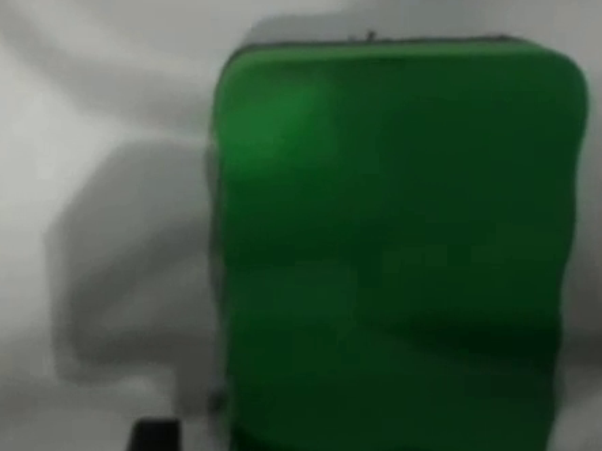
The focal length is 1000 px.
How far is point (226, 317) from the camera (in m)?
0.16
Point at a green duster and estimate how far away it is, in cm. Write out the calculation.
Position in the image: (401, 302)
Edges: (220, 336), (561, 336)
Apparent span = 561 - 220 = 341 px
Physical span ≈ 5.5 cm
Depth = focal length * physical span / apparent span = 1000 * 5.5 / 341 = 16.1 cm
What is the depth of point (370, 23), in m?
0.15
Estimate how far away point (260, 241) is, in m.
0.15
